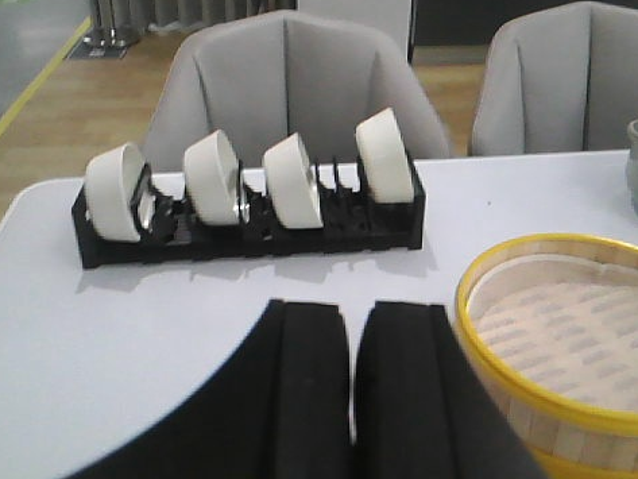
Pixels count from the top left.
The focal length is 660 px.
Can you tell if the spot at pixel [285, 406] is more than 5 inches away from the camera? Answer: no
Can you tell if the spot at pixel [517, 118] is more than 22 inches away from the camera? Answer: yes
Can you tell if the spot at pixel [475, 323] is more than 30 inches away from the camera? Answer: no
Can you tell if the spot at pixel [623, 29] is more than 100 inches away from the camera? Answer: no
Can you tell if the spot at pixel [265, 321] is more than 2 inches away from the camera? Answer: yes
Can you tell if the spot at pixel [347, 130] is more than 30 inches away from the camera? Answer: yes
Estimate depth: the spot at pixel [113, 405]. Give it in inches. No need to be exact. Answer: 24 inches
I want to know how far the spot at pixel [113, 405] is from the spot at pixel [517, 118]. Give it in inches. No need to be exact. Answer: 31 inches
